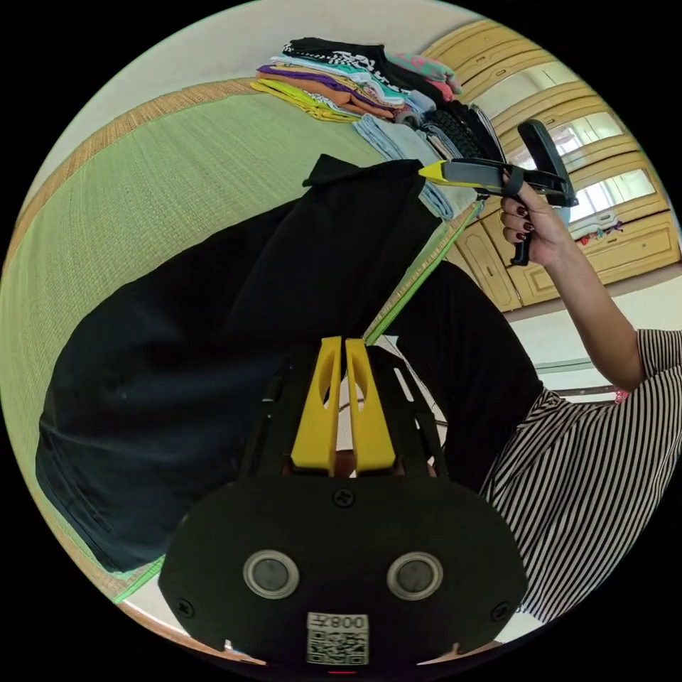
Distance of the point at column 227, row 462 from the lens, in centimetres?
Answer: 20.3 cm
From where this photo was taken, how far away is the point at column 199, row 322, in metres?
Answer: 0.215 m
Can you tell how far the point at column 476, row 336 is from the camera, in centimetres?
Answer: 35.6 cm
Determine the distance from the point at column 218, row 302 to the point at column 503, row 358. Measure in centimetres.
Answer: 49.4 cm
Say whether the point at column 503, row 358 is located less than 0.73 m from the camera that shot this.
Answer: yes
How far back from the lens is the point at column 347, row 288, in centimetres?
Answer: 30.5 cm
